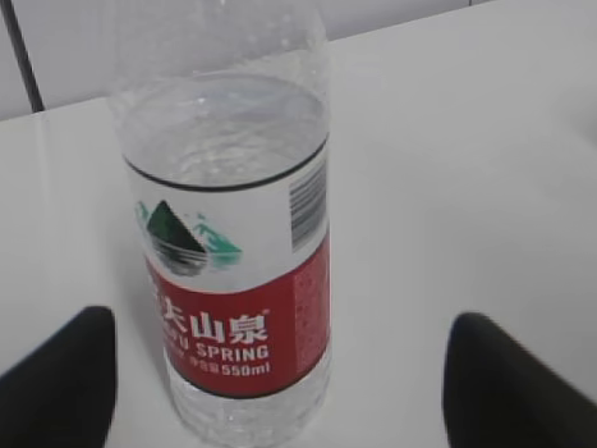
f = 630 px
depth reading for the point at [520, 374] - 3.6 inches
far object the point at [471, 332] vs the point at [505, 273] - The point at [505, 273]
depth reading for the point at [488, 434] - 3.8 inches
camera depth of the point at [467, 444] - 4.1 inches
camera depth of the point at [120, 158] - 15.1 inches
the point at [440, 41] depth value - 19.6 inches
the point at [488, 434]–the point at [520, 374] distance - 0.5 inches
